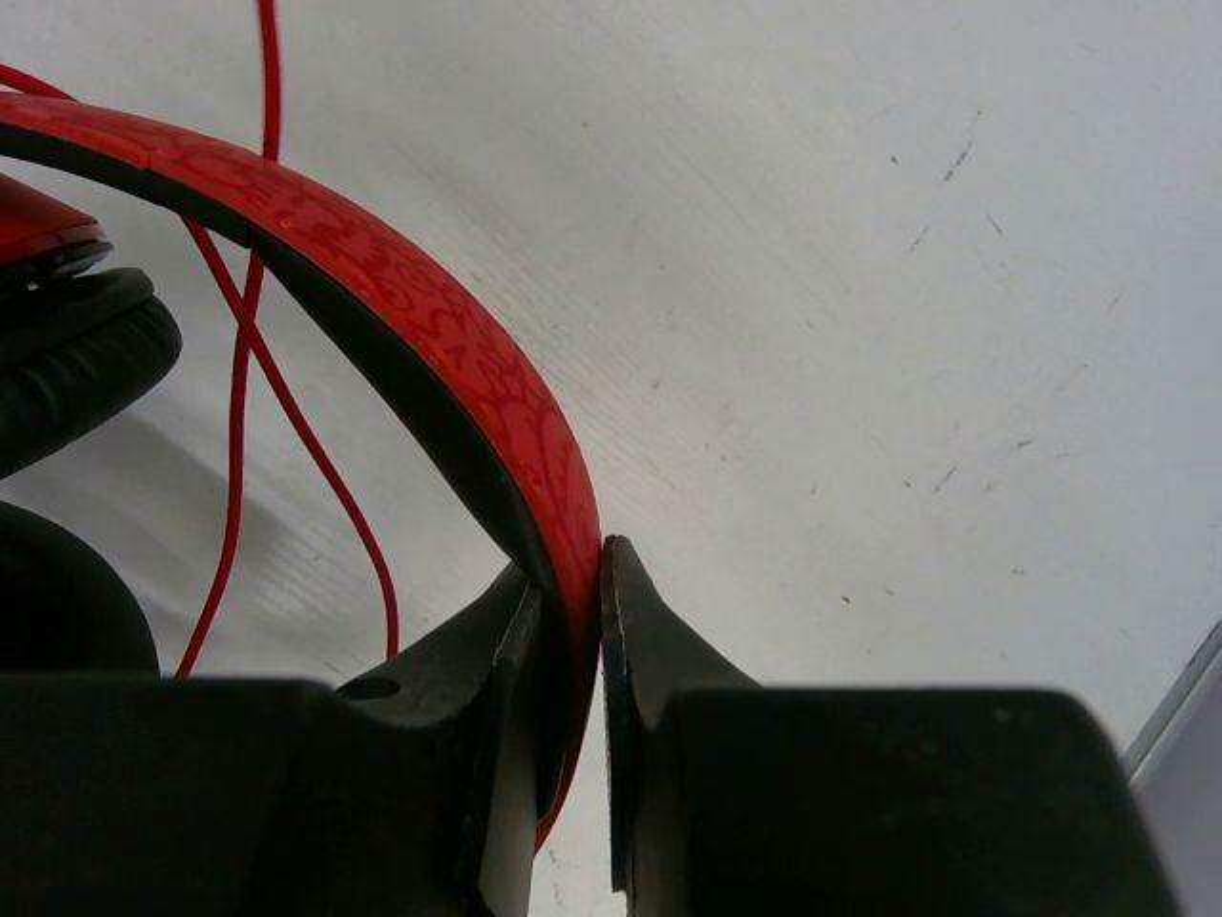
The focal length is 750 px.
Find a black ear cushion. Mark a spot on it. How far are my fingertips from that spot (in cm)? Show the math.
Where the fingertips would meet: pixel (579, 553), depth: about 14.9 cm
Black ear cushion: pixel (83, 381), depth: about 12.4 cm
Ahead = object depth - fingertip depth = 12.4 - 14.9 = -2.5 cm
Right of the fingertips: about -8.2 cm
Down from the fingertips: about -3.1 cm
Straight-line distance = sqrt(ahead^2 + right^2 + down^2) = sqrt((-2.5)^2 + (-8.2)^2 + (-3.1)^2) = 9.1 cm
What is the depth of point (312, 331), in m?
0.26
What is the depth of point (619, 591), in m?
0.12
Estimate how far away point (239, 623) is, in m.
0.26
